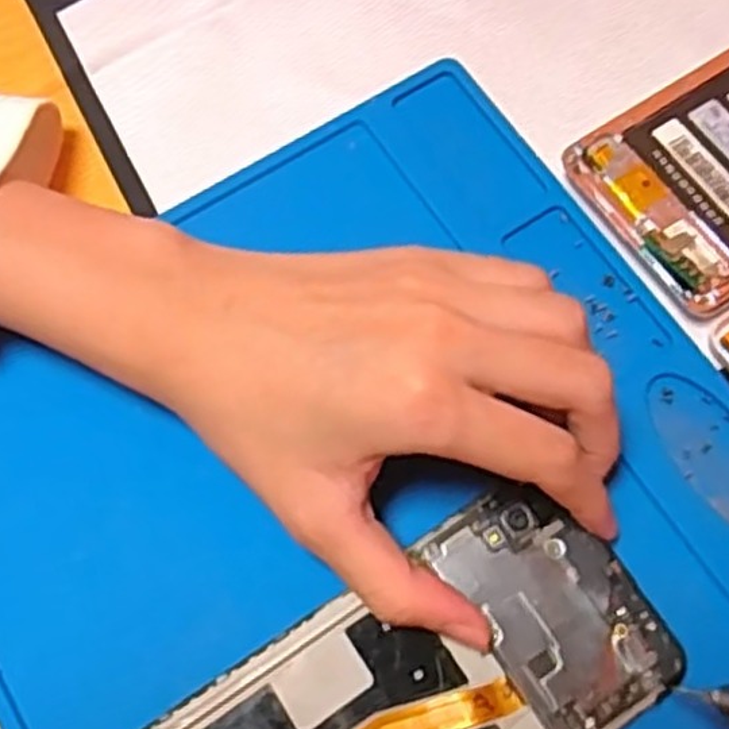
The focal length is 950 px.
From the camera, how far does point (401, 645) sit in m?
0.266

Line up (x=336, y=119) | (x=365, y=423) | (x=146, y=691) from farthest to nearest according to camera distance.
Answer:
(x=336, y=119) > (x=146, y=691) > (x=365, y=423)

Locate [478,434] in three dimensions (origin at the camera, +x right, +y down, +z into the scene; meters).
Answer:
(0.028, 0.017, 0.236)

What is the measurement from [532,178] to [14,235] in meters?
0.165

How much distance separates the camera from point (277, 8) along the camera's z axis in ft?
1.121

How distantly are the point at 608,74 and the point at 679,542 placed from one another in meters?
0.163

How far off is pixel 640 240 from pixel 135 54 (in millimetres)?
188

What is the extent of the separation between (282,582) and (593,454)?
0.094 meters

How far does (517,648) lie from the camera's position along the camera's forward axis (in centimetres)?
26.1

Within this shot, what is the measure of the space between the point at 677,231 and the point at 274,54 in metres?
0.152

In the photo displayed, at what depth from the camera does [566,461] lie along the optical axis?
0.798 feet

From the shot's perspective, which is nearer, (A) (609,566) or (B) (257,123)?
(A) (609,566)

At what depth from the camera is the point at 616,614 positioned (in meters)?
0.264

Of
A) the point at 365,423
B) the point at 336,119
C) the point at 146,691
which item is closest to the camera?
the point at 365,423

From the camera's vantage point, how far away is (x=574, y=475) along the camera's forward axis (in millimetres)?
246

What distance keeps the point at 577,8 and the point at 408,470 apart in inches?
7.19

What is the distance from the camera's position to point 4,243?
0.864ft

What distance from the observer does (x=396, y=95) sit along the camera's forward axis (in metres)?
0.327

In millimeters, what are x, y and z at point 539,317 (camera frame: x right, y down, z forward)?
(47, -13, 252)

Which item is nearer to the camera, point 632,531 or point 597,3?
point 632,531

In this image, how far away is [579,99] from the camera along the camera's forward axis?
328 millimetres

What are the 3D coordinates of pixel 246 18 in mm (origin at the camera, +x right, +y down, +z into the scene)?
(-43, -127, 340)
